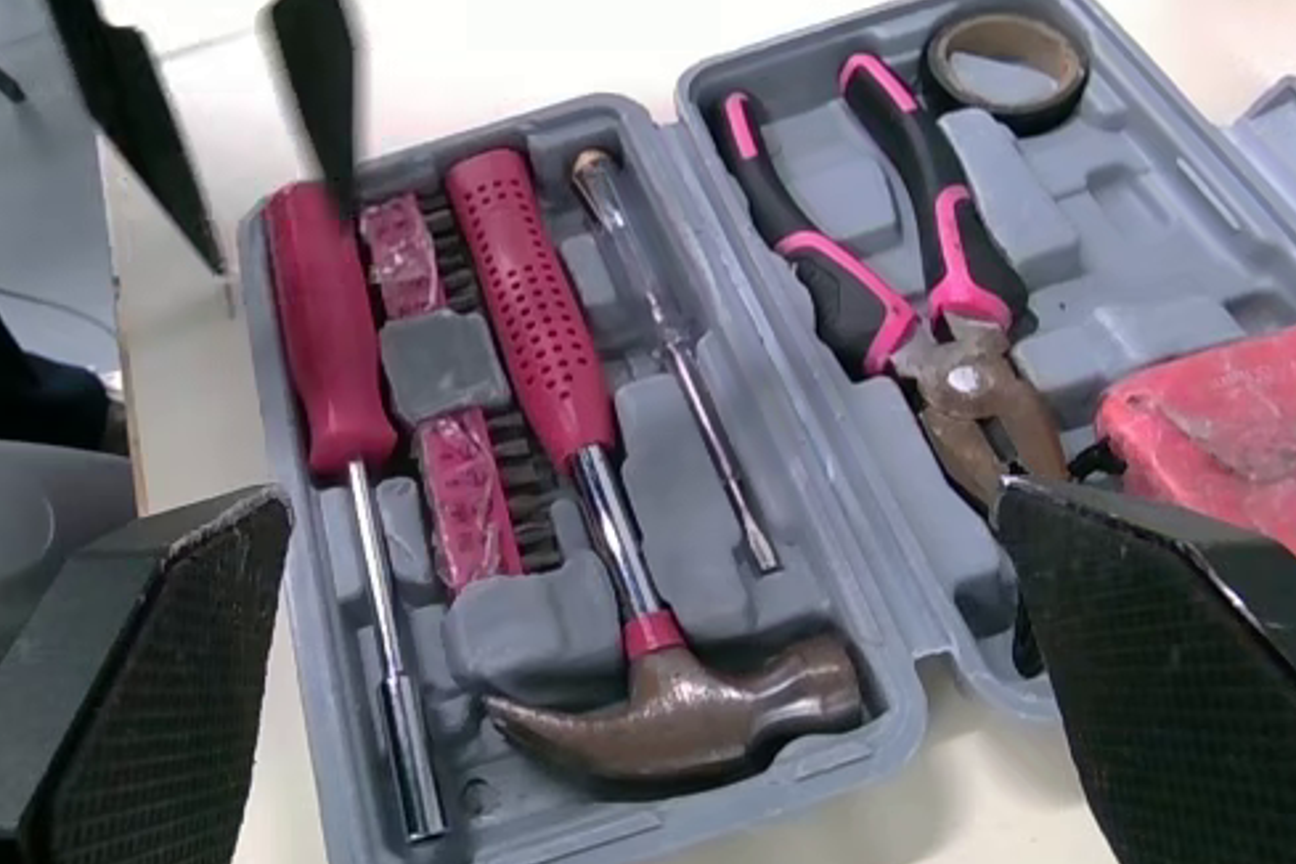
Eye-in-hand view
- Test: the tape roll @ column 984, row 59 width greater than 0.8 in?
- yes
- Out of the hammer @ column 690, row 722 and the grey plastic tool case @ column 1167, row 234, which is closer in?
- The hammer, by the look of it.
- Estimate how far the grey plastic tool case @ column 1167, row 234 lies from the tape roll @ column 984, row 59 in the physical scene.
- About 3.0 in, straight-line.
- So how far away from us is the tape roll @ column 984, row 59 in this picture?
- Its depth is about 11.5 in.
